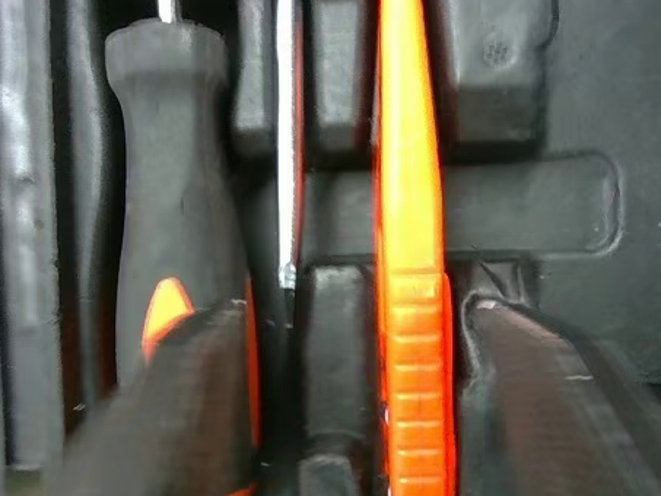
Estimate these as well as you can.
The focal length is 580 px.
Distance (the point at (x=209, y=312), the point at (x=404, y=269)) (cm): 4
the point at (x=209, y=312) range from camera (cm): 11
the point at (x=310, y=88) depth from viewpoint (cm): 11
real distance the point at (x=542, y=8) to the point at (x=280, y=292) (cm): 7
measured depth of the point at (x=404, y=269) (cm): 10
depth to the point at (x=542, y=8) (cm): 10
